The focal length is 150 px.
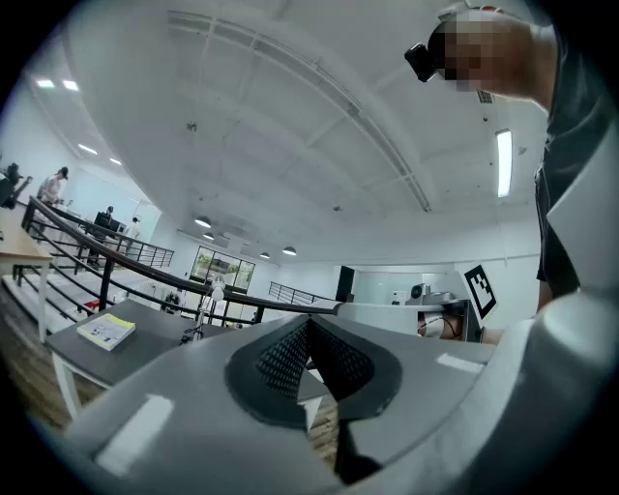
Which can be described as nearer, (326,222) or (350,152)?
(350,152)

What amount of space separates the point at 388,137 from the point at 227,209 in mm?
5776

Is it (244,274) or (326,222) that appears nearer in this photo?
(326,222)

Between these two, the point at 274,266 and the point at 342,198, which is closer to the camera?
the point at 342,198

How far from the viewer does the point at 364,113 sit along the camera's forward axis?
1.407 meters

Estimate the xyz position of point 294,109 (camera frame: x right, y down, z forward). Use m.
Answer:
(-0.232, -2.127, 1.800)

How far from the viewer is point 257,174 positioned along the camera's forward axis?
11.533 ft

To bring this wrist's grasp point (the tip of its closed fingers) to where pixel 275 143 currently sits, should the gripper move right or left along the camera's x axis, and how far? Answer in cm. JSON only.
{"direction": "left", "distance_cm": 68.7}

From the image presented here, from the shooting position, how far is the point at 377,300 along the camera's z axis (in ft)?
16.794

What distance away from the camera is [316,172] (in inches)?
121.93

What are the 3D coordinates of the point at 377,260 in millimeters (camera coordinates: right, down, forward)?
(1856, 426, 3740)

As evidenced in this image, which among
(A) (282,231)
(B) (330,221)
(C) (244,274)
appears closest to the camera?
(B) (330,221)

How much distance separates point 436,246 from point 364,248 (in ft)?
6.406

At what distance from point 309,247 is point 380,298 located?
11.496 feet

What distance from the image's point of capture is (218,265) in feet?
23.512

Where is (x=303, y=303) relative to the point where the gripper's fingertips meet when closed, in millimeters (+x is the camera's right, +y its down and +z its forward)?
(-263, 2393, 5762)

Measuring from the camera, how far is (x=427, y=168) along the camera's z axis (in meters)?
1.950

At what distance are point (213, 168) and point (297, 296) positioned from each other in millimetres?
5637

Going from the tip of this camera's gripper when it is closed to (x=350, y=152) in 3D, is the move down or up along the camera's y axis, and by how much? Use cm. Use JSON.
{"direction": "up", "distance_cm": 176.5}

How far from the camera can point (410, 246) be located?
3122 millimetres

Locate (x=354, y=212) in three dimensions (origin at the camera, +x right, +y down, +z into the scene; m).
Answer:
(1.374, -0.998, 4.280)

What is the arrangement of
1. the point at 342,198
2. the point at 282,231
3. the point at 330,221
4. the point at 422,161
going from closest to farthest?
the point at 422,161
the point at 342,198
the point at 330,221
the point at 282,231

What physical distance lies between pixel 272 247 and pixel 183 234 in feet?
15.461

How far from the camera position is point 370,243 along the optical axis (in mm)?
4042

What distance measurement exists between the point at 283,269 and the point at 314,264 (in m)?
2.272

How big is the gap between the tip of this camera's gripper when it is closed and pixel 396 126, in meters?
2.500

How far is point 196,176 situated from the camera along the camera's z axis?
3643mm
